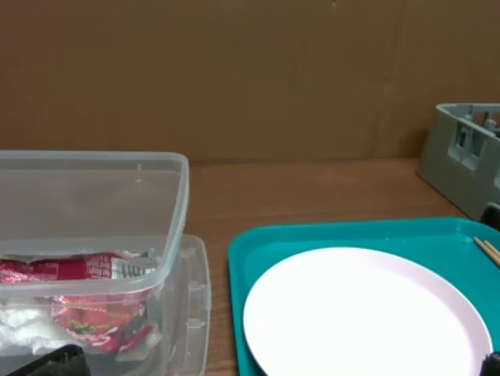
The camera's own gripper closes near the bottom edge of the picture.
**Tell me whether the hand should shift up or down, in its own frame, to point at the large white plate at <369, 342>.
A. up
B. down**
B. down

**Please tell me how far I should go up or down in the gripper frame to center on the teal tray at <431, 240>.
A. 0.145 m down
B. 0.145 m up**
A. 0.145 m down

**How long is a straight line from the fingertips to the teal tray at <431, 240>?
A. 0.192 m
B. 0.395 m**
B. 0.395 m

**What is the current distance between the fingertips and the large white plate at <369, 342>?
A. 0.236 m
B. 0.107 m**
A. 0.236 m

